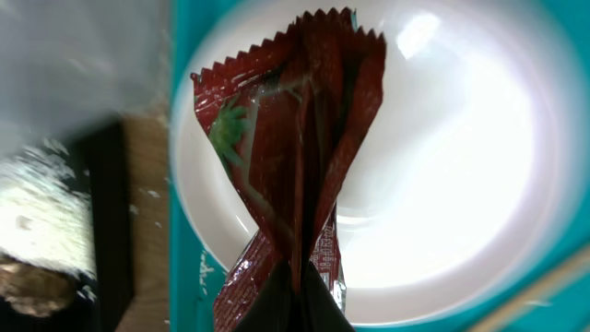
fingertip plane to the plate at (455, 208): 6 centimetres.
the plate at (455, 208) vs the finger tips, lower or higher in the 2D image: Higher.
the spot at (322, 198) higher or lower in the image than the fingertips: Higher.
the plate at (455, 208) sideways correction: 9 centimetres right.
